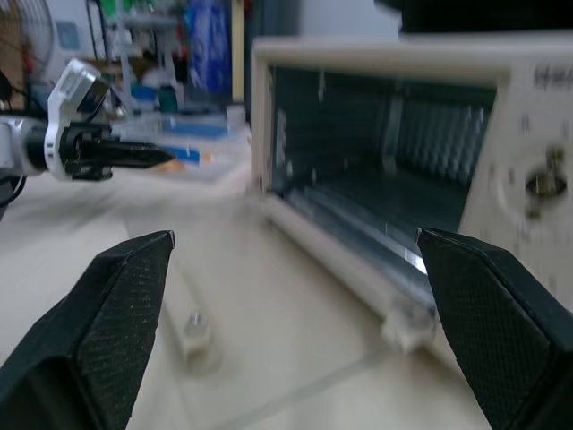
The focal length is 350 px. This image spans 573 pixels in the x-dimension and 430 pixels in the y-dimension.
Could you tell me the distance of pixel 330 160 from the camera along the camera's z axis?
44.3 centimetres

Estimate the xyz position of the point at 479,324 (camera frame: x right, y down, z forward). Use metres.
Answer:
(0.041, 0.023, 0.073)

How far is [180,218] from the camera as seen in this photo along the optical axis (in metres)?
0.424

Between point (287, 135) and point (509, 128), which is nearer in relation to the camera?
point (509, 128)

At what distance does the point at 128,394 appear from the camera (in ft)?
0.232

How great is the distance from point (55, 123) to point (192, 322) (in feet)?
0.881

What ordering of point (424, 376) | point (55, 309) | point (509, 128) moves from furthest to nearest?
point (424, 376) → point (509, 128) → point (55, 309)

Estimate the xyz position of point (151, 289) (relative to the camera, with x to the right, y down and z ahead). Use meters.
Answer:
(-0.031, 0.018, 0.086)

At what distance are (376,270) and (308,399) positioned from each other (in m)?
0.109

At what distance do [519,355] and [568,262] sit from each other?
0.121 m

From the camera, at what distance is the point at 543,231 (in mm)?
158

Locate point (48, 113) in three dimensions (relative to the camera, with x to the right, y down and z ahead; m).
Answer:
(-0.237, -0.103, 0.358)

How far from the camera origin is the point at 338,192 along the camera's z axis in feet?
1.350

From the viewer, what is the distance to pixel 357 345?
0.241m

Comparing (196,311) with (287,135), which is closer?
(196,311)

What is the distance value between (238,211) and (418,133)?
24.9 cm

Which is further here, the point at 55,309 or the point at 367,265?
the point at 367,265

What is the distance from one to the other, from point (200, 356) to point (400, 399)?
126 mm

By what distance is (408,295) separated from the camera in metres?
0.242

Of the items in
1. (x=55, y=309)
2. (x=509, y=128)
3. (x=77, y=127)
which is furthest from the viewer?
(x=77, y=127)

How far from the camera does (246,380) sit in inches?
8.51

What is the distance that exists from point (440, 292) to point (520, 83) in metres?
0.122

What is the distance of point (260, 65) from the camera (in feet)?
1.165
